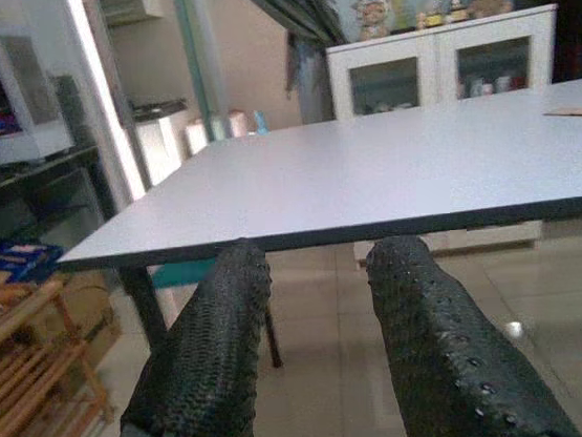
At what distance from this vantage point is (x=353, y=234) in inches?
17.98

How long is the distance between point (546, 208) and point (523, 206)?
2.3 centimetres

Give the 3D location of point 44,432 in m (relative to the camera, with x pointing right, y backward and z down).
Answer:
(-0.663, -1.119, 0.574)

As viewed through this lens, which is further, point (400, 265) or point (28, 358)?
point (28, 358)

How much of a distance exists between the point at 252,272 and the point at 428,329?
0.127 ft

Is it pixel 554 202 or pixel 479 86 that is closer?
pixel 554 202

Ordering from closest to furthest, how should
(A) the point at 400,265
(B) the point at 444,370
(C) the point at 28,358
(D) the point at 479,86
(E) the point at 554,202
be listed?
(B) the point at 444,370 < (A) the point at 400,265 < (E) the point at 554,202 < (C) the point at 28,358 < (D) the point at 479,86

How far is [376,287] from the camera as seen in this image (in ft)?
0.315

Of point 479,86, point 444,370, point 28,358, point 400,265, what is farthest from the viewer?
point 479,86

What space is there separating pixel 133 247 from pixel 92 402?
2.959 ft

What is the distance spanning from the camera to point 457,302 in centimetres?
7.1

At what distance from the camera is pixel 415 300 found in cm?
7.5

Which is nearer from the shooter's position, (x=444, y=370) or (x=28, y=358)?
(x=444, y=370)

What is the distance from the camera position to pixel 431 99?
1439 millimetres

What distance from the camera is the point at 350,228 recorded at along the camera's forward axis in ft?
1.492

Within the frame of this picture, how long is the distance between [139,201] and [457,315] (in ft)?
2.285

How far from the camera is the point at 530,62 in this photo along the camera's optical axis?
4.569 feet

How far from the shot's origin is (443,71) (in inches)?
55.41

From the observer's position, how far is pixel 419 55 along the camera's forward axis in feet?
4.562

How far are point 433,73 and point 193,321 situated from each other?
1.505 meters

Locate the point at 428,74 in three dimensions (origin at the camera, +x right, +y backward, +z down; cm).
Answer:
(44.4, -141.1, -46.9)

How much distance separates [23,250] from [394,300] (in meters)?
1.390

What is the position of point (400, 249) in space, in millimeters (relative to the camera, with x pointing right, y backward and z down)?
(24, -94, 7)
